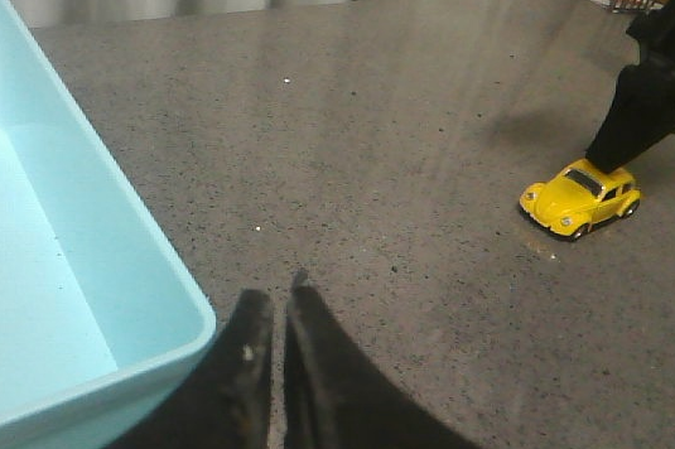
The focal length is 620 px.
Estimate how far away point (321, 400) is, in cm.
7.7
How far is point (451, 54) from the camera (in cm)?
72.7
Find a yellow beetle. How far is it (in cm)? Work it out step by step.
Pixel: (582, 198)
Opposite edges: (566, 168), (592, 226)
Apparent size = √((592 − 566)² + (226 − 168)²) = 64 px
Physical size ≈ 4.6 cm
Distance from the camera = focal length × physical size / apparent size = 620 × 4.6 / 64 = 44.6 cm
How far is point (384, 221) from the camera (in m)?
0.447
